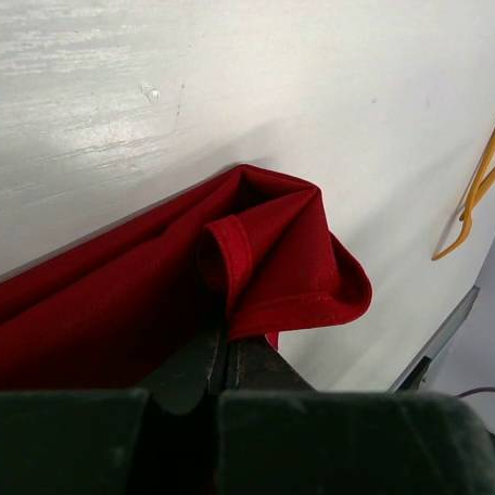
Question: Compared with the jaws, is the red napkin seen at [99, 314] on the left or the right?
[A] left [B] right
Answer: A

